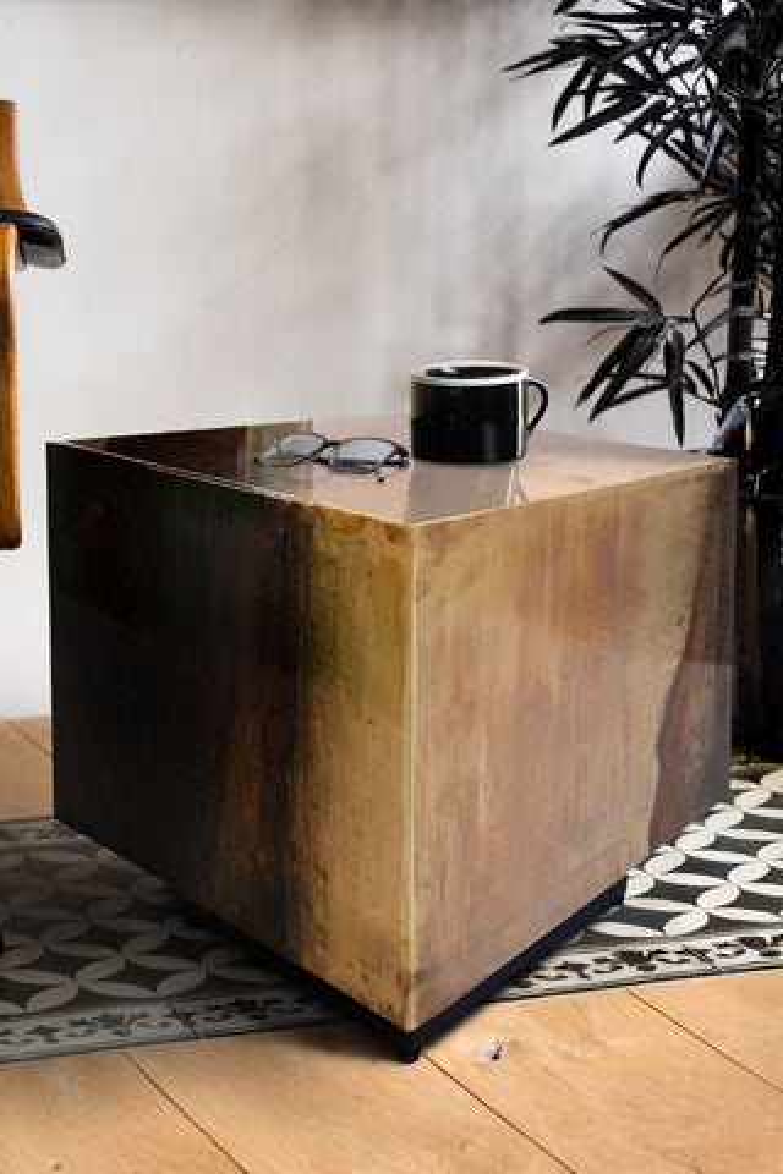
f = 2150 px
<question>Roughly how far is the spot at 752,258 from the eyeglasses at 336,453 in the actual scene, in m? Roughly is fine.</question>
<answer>0.8 m.</answer>
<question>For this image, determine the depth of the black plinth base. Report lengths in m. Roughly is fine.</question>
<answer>1.8 m.</answer>
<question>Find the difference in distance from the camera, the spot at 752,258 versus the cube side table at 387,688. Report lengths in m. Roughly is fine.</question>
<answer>0.8 m.</answer>
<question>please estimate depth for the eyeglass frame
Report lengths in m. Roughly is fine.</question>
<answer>1.8 m.</answer>
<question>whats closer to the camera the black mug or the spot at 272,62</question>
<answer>The black mug.</answer>
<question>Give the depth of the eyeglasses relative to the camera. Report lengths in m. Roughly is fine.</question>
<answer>1.8 m.</answer>
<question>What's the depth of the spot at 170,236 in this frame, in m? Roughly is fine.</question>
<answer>2.5 m.</answer>
